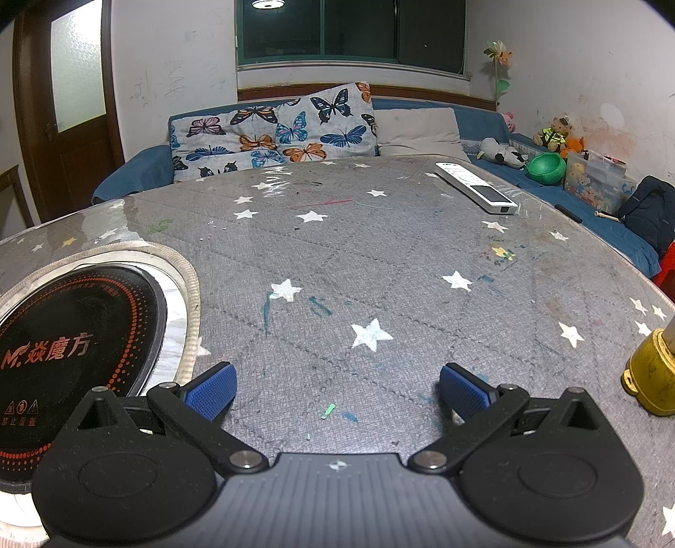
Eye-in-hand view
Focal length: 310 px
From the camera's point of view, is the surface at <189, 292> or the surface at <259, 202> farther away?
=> the surface at <259, 202>
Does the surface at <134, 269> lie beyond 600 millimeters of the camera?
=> no
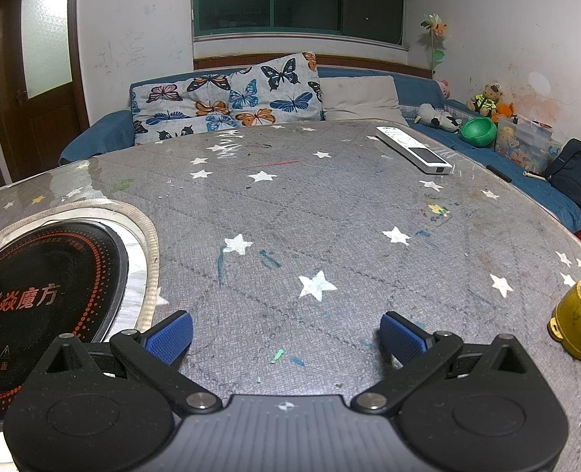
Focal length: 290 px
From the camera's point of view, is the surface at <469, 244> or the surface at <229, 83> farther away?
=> the surface at <229, 83>
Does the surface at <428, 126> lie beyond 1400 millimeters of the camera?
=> yes
